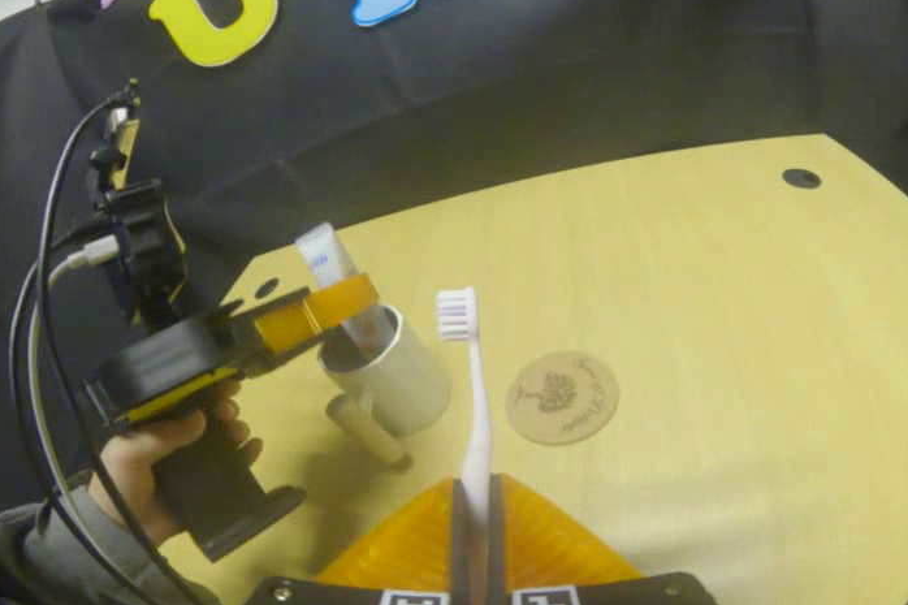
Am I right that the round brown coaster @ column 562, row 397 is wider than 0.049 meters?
Yes
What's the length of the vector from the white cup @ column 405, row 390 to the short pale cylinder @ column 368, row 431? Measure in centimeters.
4.5 centimeters
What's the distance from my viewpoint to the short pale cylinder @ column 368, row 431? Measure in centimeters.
22.9 centimeters
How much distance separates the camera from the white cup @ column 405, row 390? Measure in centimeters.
26.6 centimeters
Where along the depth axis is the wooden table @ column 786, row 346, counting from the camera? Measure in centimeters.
23.7 centimeters
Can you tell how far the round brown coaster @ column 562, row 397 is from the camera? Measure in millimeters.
275 millimeters
